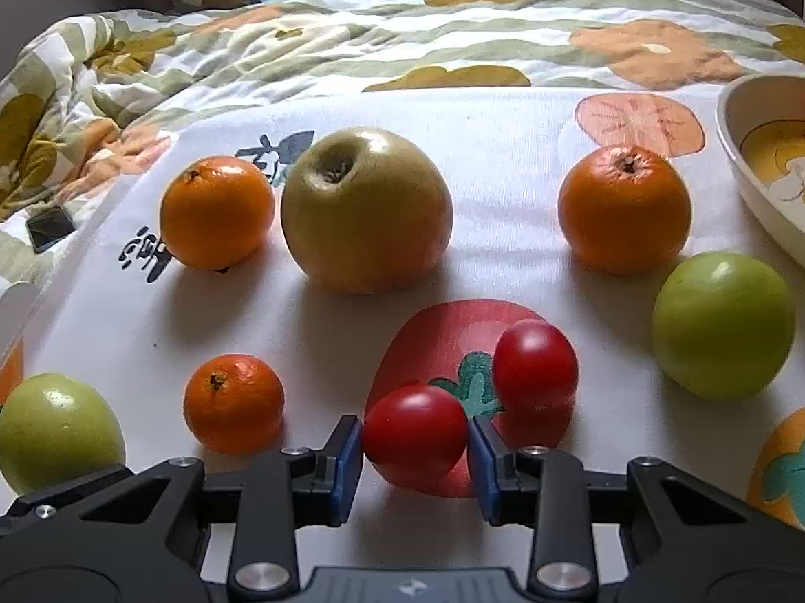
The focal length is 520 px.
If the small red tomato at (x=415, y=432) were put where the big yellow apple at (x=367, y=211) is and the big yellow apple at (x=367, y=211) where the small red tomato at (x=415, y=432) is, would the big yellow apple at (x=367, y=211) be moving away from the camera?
No.
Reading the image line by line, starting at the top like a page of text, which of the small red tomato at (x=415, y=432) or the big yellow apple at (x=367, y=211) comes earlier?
The big yellow apple.
